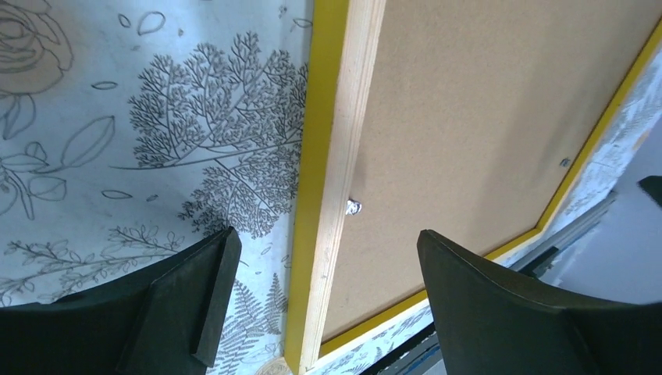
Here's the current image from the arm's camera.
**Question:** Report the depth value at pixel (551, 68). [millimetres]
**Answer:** 217

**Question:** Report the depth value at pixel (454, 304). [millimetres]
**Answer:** 105

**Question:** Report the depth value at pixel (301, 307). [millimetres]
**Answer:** 193

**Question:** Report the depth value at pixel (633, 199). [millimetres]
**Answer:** 632

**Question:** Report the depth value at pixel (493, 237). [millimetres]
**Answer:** 327

